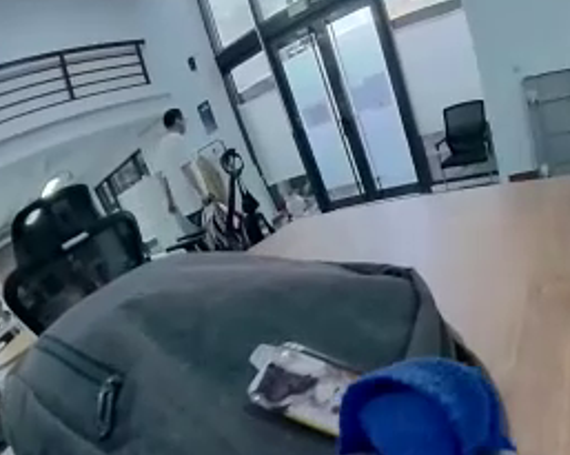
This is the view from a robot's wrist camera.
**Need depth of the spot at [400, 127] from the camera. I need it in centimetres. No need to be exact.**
Depth: 397 centimetres.

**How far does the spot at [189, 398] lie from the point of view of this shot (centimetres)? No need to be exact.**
Maybe 18 centimetres.

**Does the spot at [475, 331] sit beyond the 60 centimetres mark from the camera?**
Nope.

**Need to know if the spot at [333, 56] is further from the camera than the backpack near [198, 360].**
Yep.

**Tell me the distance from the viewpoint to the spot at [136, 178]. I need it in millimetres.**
Roughly 6906 millimetres from the viewpoint.

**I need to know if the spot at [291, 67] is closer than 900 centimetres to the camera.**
Yep.

